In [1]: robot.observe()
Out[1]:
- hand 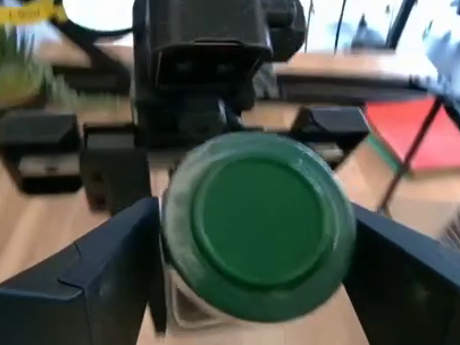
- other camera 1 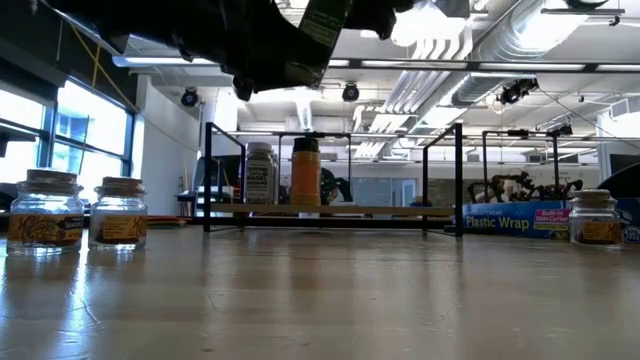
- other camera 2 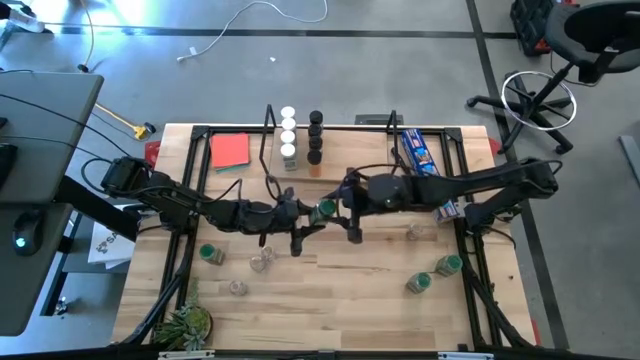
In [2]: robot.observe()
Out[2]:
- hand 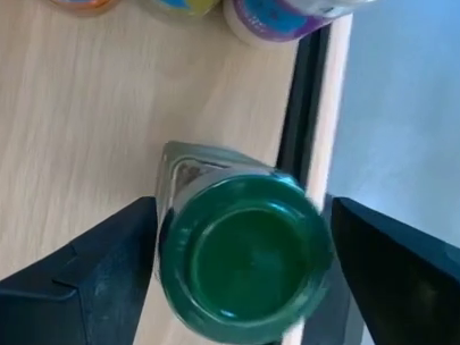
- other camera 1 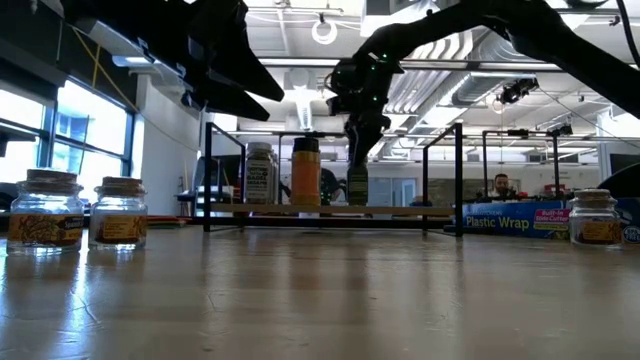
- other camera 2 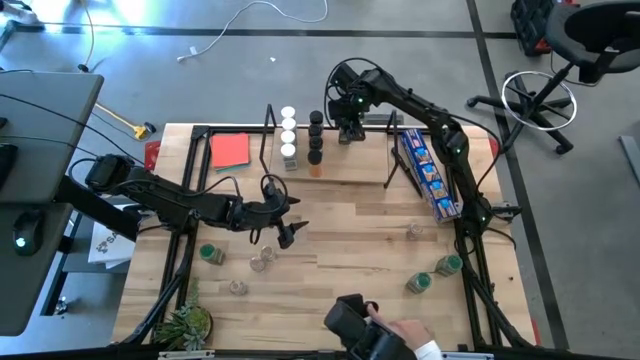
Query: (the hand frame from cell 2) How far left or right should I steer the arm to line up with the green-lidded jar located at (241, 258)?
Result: left by 0.3cm
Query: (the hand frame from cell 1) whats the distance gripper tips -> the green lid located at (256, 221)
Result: 3.0cm
